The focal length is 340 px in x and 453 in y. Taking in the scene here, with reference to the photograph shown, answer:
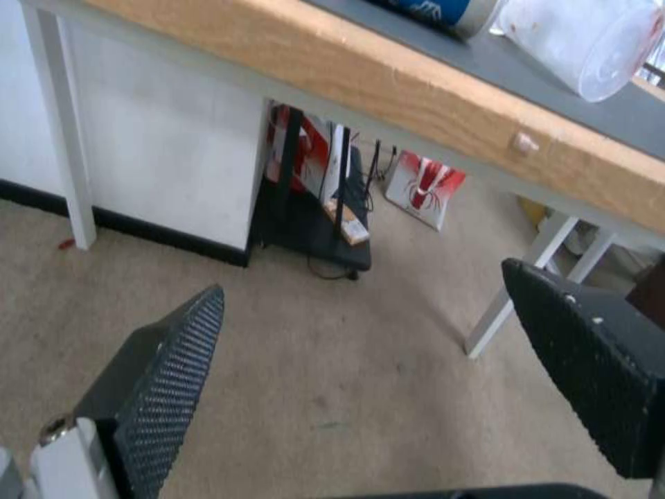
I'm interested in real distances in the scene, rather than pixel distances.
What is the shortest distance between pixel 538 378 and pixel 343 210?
2.729 feet

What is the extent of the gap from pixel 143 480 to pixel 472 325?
131.4 centimetres

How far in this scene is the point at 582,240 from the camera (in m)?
1.889

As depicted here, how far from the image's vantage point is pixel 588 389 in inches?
3.16

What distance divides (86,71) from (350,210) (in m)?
0.845

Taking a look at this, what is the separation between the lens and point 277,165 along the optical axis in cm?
119.8

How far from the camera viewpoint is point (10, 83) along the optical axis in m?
0.787

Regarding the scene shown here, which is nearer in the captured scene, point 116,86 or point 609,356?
point 609,356

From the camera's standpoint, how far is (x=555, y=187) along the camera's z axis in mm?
176

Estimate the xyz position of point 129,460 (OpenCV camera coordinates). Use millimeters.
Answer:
(-44, 33, 71)

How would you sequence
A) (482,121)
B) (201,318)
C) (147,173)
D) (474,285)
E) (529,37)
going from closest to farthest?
(201,318)
(482,121)
(529,37)
(147,173)
(474,285)

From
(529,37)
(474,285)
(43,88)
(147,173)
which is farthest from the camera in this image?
(474,285)

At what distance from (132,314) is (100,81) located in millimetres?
432

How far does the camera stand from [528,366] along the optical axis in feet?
4.009

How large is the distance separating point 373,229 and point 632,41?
1.191 meters

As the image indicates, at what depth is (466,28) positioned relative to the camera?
8.89 inches

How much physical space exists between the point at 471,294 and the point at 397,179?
19.57 inches

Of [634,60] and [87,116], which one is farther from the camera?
[87,116]

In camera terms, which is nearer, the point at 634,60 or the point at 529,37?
the point at 634,60

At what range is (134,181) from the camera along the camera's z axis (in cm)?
92.1

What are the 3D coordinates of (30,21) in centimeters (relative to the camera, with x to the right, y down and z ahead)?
(-57.9, -33.5, 63.1)

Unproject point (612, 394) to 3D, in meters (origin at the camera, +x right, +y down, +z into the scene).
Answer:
(0.061, 0.023, 0.074)

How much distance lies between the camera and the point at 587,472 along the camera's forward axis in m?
1.011
